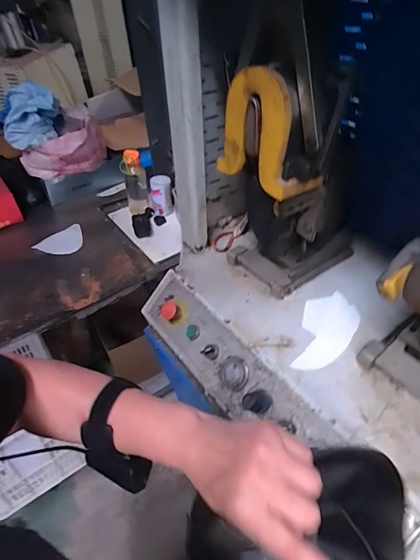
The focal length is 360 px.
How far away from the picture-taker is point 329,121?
495 millimetres

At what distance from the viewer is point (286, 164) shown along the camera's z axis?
54.4 cm

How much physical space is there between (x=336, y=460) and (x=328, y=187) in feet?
1.772

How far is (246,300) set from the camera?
739mm

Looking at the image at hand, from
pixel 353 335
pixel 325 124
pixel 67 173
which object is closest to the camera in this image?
pixel 325 124

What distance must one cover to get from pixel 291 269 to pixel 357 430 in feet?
1.093

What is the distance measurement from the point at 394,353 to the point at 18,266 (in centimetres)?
95.7

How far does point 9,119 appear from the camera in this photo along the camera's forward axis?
1.036 m

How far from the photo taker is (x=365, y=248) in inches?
32.03

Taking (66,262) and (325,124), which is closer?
(325,124)

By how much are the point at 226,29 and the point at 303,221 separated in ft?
1.304

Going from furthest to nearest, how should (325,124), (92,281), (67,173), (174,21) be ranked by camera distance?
(67,173) → (92,281) → (174,21) → (325,124)

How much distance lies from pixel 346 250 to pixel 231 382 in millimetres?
412

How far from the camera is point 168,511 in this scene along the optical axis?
1.189 metres

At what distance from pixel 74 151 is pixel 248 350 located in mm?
814

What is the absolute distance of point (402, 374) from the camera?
582 millimetres

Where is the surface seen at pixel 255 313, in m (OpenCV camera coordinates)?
(0.091, 0.066, 0.717)

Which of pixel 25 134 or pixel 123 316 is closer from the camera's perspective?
pixel 25 134

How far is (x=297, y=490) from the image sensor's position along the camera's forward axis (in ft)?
0.873

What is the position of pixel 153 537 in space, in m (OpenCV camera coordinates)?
(-0.178, 0.810, 1.139)

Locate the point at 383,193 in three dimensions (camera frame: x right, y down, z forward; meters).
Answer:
(0.365, -0.182, 0.762)

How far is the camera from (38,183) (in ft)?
3.792

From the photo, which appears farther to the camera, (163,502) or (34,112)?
(163,502)
